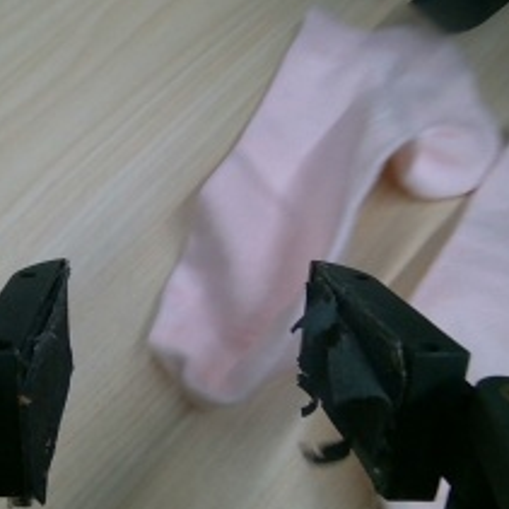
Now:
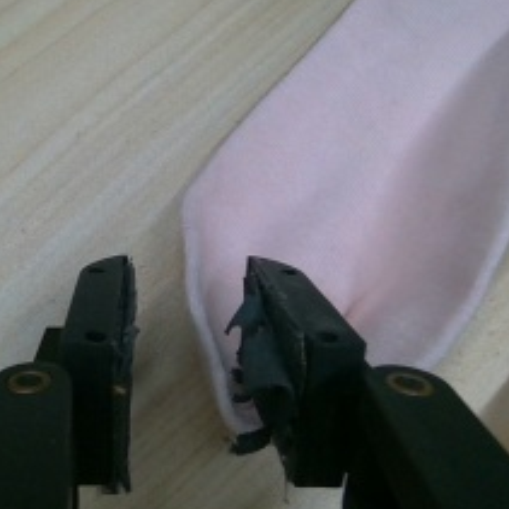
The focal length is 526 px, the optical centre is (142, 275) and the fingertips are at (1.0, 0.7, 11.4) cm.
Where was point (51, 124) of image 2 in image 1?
[29, 179]
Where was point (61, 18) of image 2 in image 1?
[32, 106]
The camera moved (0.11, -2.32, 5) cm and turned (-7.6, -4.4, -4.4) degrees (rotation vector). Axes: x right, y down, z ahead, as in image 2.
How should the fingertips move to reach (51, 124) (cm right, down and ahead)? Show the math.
In image 1: (29, 179)
Lens distortion: small
With the camera's turn undone = (29, 179) rotated by (7.6, 4.4, 4.4) degrees = (78, 99)
Disparity in x = 78 - 51 = 27 px
Pixels from centre = 78 - 142 = -64 px
Depth = (focal length * move right - pixels from centre * move ahead) / disparity = (526 * 0.11 - (-64) * 5) / 27 = (57.86 - (-320)) / 27 = 377.86 / 27 = 14.0 cm
Right of the camera = (x - centre x) * depth / focal length = (51 - 142) * 14.0 / 526 = -2.4 cm
Down from the camera = (y - centre y) * depth / focal length = (124 - 275) * 14.0 / 526 = -4.0 cm
From the fingertips = (right, down, depth) - fingertips = (-2.4, -4.0, 14.0) - (1.0, 0.7, 11.4) = (-3.4, -4.7, 2.6) cm
Between the fingers? no
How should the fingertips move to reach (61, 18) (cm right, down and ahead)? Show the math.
In image 1: (32, 106)
Lens distortion: small
With the camera's turn undone = (32, 106) rotated by (7.6, 4.4, 4.4) degrees = (85, 21)
Disparity in x = 85 - 61 = 24 px
Pixels from centre = 85 - 142 = -57 px
Depth = (focal length * move right - pixels from centre * move ahead) / disparity = (526 * 0.11 - (-57) * 5) / 24 = (57.86 - (-285)) / 24 = 342.86 / 24 = 14.3 cm
Right of the camera = (x - centre x) * depth / focal length = (61 - 142) * 14.3 / 526 = -2.2 cm
Down from the camera = (y - centre y) * depth / focal length = (18 - 275) * 14.3 / 526 = -7.0 cm
From the fingertips = (right, down, depth) - fingertips = (-2.2, -7.0, 14.3) - (1.0, 0.7, 11.4) = (-3.2, -7.7, 2.9) cm
Between the fingers? no
